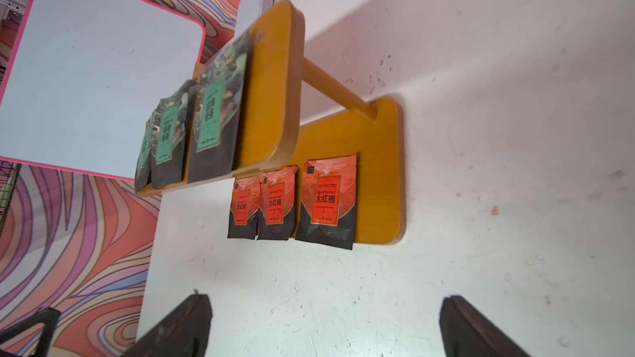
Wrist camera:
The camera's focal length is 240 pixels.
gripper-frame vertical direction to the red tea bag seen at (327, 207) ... down
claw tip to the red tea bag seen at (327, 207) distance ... 6.9 inches
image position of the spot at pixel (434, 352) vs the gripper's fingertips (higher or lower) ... lower
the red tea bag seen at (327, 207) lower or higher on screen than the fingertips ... higher
